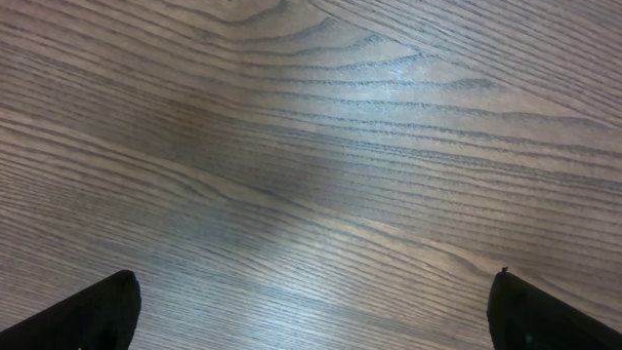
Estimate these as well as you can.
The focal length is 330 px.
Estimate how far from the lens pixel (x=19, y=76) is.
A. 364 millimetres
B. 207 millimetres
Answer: B
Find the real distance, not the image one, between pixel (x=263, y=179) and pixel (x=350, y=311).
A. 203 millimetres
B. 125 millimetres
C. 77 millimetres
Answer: B
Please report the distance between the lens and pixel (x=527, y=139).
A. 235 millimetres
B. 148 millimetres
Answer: A
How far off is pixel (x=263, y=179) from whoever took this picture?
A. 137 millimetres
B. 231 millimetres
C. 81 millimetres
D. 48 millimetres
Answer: B
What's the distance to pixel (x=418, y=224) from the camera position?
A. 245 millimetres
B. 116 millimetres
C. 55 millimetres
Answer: A
